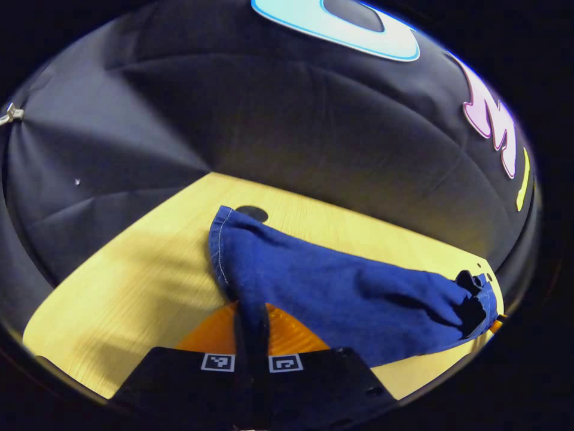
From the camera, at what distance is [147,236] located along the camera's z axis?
19.6 centimetres

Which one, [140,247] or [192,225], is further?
[192,225]

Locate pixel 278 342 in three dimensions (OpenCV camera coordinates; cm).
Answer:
(-0.1, 7.4, 7.9)

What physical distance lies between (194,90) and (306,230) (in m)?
0.341

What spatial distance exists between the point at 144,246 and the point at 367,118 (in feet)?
1.241

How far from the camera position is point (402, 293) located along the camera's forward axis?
19.4cm

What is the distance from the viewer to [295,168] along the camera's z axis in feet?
1.204

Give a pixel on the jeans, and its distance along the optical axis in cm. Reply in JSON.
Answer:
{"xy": [344, 300], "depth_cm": 18.6}

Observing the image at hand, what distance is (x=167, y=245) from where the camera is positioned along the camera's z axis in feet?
0.645

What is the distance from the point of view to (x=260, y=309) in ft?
0.422

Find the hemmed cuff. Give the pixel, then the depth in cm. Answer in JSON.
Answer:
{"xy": [222, 239], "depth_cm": 21.0}

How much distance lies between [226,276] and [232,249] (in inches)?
1.47

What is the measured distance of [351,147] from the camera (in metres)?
0.302

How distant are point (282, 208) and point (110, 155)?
0.393m

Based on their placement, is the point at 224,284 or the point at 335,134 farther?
the point at 335,134

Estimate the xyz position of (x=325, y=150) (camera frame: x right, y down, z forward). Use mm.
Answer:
(72, -129, 318)

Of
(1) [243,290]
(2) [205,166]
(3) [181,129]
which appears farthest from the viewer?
(2) [205,166]

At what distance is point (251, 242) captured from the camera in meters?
0.217

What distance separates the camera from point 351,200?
407 mm
